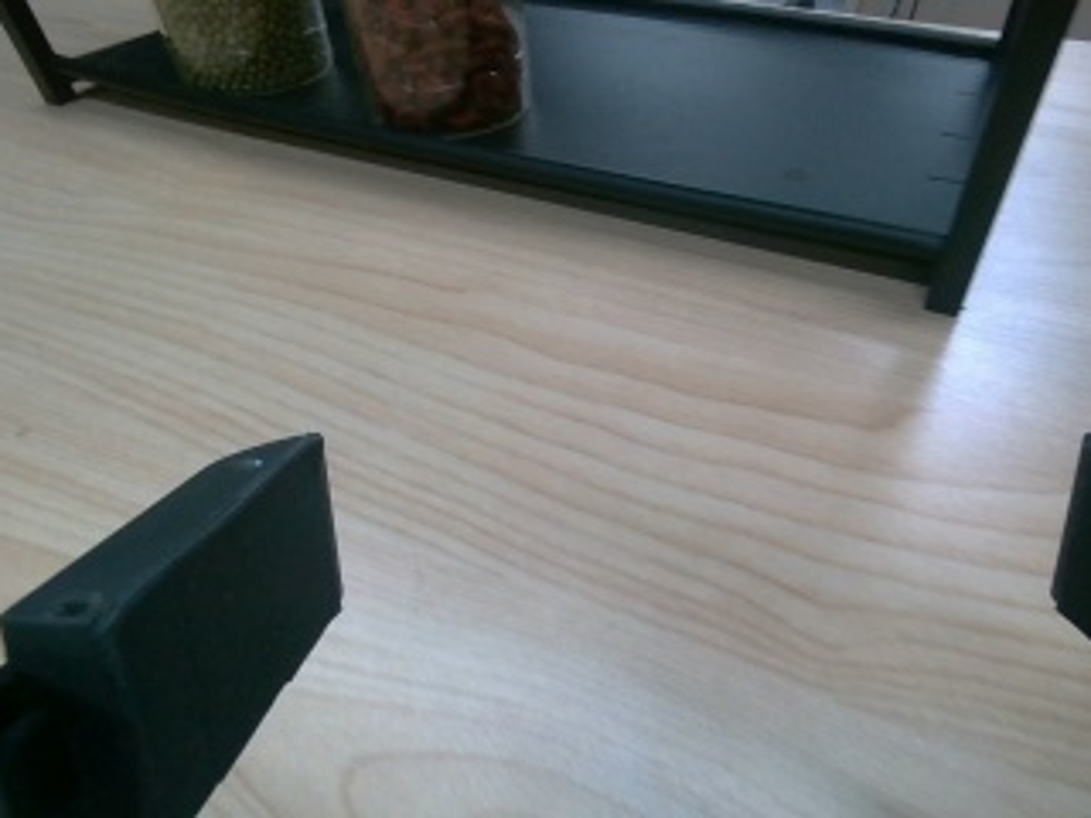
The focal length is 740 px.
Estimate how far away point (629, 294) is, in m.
0.222
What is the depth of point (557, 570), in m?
0.152
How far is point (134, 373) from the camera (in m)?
0.197
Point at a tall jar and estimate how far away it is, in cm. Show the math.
Pixel: (441, 46)
Edge pixels: (363, 68), (526, 68)
Apparent size = 526 - 363 = 163 px
Real size ≈ 6.0 cm
Depth = focal length * real size / apparent size = 740 * 6.0 / 163 = 27.2 cm
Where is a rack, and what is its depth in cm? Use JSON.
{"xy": [806, 134], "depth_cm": 27.9}
